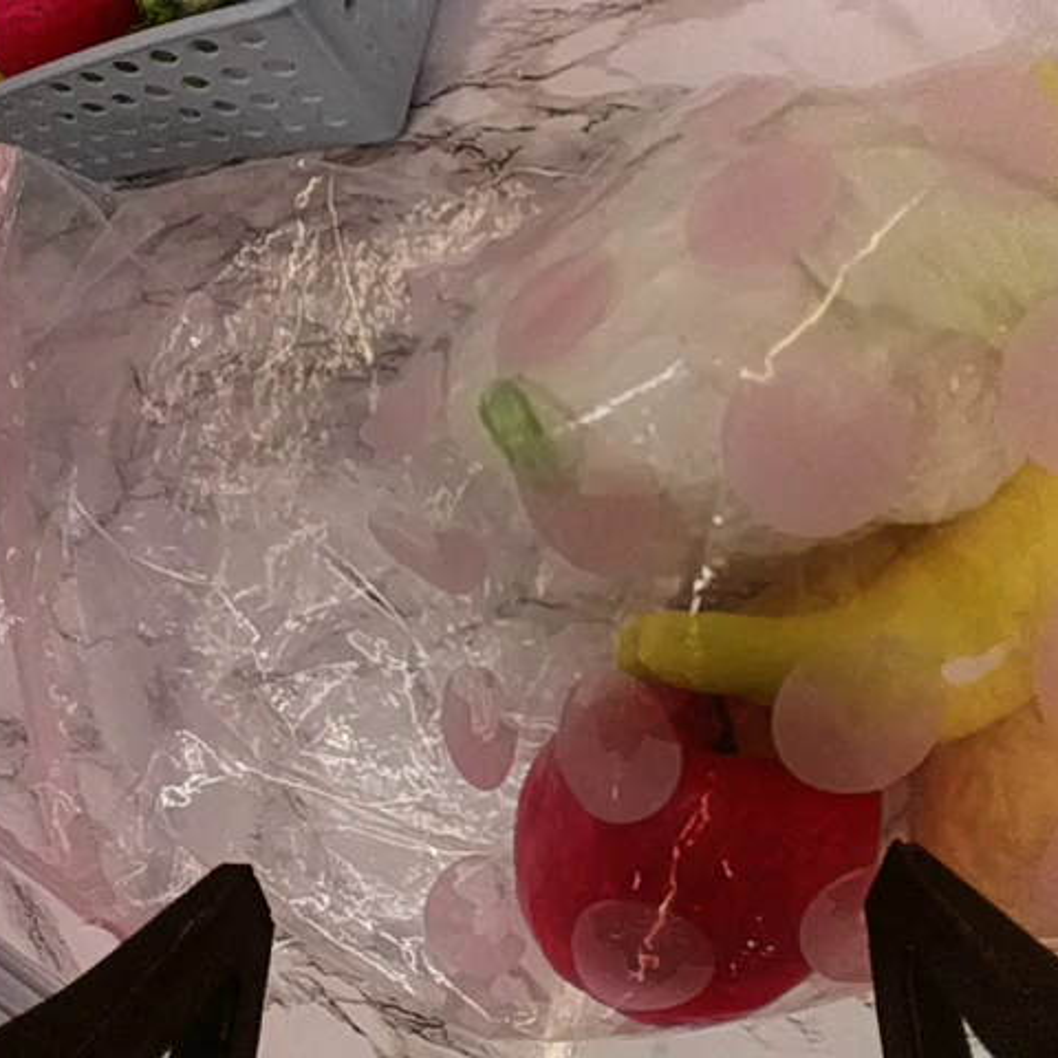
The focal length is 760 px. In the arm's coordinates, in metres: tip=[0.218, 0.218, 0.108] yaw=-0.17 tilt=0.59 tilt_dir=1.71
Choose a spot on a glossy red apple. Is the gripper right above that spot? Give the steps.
Glossy red apple: pixel (666, 893)
Going straight down, the gripper lands at: (597, 850)
Error right in the picture: about 0.011 m
Error up in the picture: about -0.007 m
Picture right, in the arm's axes = (cos(yaw), sin(yaw)) = (cos(-0.17), sin(-0.17)) = (0.986, -0.169)
Picture up, in the arm's axes = (-sin(yaw), cos(yaw)) = (0.169, 0.986)
Move = error right * picture right + error up * picture up = 0.011 * (0.986, -0.169) + (-0.007) * (0.169, 0.986) = (0.010, -0.009) m
New position = tip + move = (0.218, 0.218) + (0.010, -0.009) = (0.228, 0.209) m
Distance to move = sqrt(0.010^2 + (-0.009)^2) = 0.013 m
Lined up (within 0.02 m)? 0.013 < 0.02, so yes
